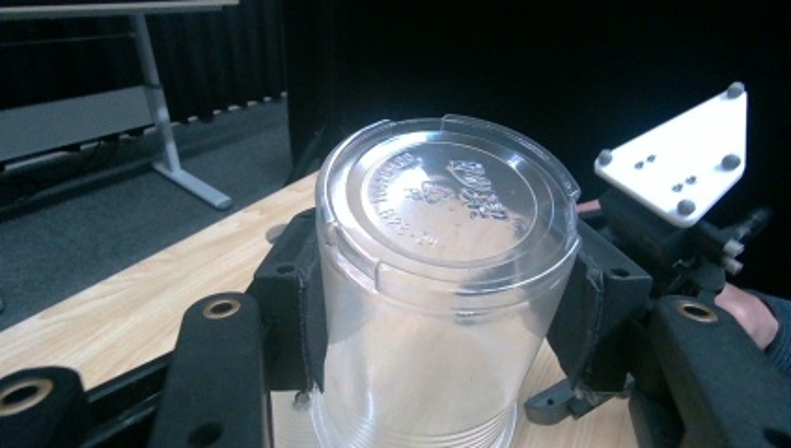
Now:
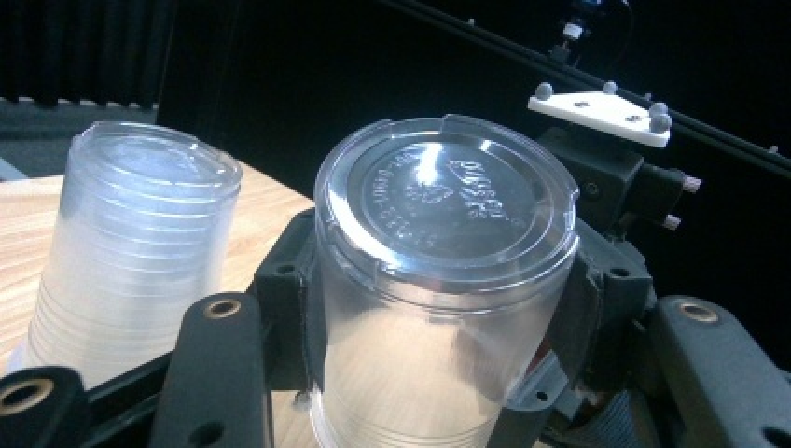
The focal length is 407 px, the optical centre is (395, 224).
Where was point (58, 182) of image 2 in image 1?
[234, 219]
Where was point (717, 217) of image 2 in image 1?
out of view
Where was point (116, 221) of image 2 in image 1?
hidden
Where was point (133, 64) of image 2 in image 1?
[258, 62]
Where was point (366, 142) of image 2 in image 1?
moved
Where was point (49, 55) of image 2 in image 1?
[199, 76]
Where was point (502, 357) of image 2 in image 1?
moved
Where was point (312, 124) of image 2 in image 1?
[422, 86]
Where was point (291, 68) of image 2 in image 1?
[392, 35]
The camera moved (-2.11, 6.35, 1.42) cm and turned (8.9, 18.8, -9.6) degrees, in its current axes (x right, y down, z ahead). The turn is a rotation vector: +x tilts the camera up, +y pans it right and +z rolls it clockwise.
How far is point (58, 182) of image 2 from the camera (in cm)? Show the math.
Same point in image 1: (234, 219)
Lens distortion: small
Corrected for the turn = (234, 219) rotated by (-8.9, -18.8, 9.6) degrees = (46, 243)
Parallax in y = 243 - 182 = 61 px
Pixels from centre = 243 - 224 = 19 px
Depth = (focal length * move down - pixels from centre * move ahead) / parallax = (407 * 6.35 - 19 * 1.42) / 61 = (2584.45 - 26.98) / 61 = 2557.47 / 61 = 41.9 cm
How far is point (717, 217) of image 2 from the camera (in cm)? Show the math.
Same point in image 1: out of view, so can't triangulate
Depth by eye: about 89.1 cm
